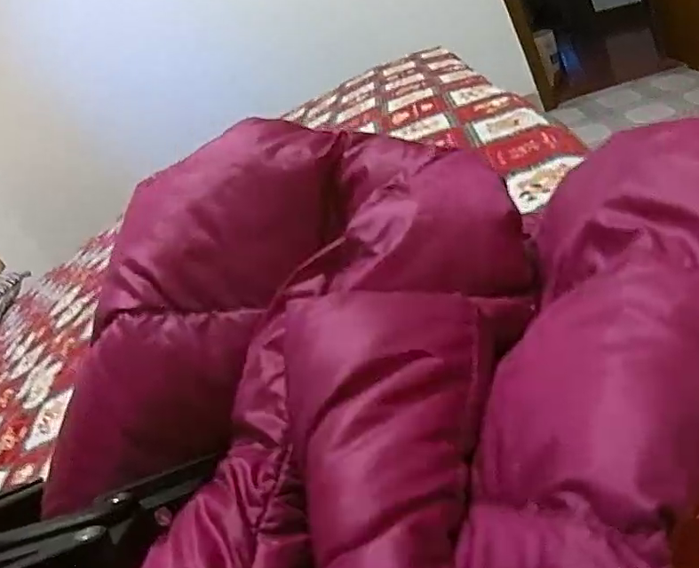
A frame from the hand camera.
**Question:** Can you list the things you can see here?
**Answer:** A puffy magenta jacket, a red and white patterned bed cover, a pale wall, a doorway with a brown frame, a patterned floor and part of a black gripper.

**Question:** between the jacket at x=415, y=427 and pixel x=235, y=107 which is further from camera
**Answer:** pixel x=235, y=107

**Question:** Give an estimate of the distance between pixel x=372, y=453 and pixel x=3, y=485. In millimeters, please. Digits only.
**Answer:** 624

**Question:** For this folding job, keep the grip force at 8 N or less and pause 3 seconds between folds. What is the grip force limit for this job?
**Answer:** 8 N

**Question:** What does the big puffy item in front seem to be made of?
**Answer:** It seems to be made of a shiny, quilted synthetic fabric with padding inside.

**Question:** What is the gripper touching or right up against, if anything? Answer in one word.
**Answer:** Jacket

**Question:** How much is the distance from pixel x=139, y=338 to the jacket at x=415, y=427, in millimeters? Digits only.
**Answer:** 104

